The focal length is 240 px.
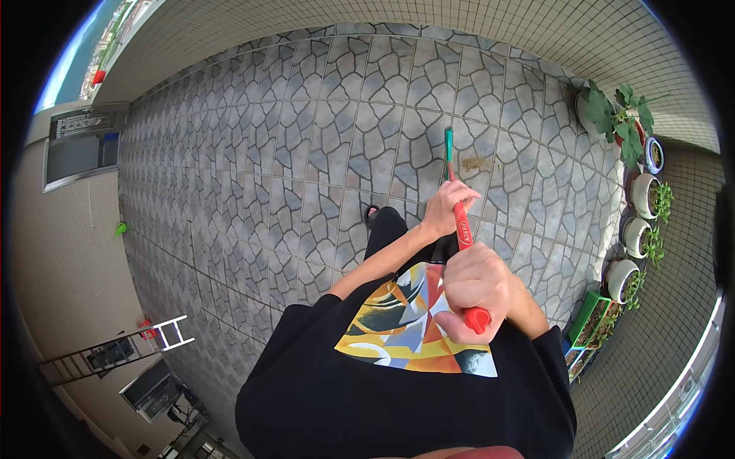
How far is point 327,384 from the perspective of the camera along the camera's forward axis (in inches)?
9.28

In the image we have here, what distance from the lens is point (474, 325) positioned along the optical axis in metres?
0.177

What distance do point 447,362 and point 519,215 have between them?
1.375 meters

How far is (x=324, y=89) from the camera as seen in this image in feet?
4.273

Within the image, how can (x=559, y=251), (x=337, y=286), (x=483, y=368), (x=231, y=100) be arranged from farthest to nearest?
1. (x=231, y=100)
2. (x=559, y=251)
3. (x=337, y=286)
4. (x=483, y=368)

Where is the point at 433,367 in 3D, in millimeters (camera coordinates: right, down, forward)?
(68, 139, 230)

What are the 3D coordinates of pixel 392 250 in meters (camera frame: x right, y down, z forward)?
(0.039, 0.015, 0.464)

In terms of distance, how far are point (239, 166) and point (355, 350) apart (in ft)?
6.216

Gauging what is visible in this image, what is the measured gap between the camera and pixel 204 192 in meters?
1.774

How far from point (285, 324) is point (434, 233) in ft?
1.068

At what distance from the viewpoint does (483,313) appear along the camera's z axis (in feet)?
0.601

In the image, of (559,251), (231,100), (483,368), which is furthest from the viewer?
(231,100)

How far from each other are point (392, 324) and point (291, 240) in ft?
5.076

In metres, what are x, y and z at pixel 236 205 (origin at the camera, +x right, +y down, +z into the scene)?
(-1.154, -0.319, 1.741)

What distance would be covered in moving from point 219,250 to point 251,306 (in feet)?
2.085

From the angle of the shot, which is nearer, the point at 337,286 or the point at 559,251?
the point at 337,286

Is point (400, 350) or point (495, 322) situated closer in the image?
point (495, 322)

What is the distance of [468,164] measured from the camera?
1.284 m

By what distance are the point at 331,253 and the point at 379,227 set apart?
2.961ft

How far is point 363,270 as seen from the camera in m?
0.451

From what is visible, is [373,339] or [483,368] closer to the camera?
[483,368]

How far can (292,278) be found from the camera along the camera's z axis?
1824mm

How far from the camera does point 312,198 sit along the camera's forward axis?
1575mm
